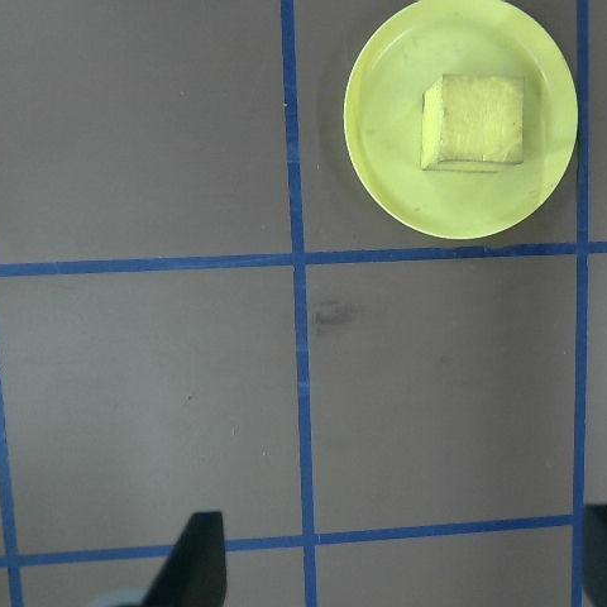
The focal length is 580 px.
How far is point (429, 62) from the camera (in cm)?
45.9
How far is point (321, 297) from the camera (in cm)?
47.6
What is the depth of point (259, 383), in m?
0.480
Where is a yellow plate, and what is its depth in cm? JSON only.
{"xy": [434, 38], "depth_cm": 45.7}
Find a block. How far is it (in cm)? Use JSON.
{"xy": [471, 113], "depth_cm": 40.7}
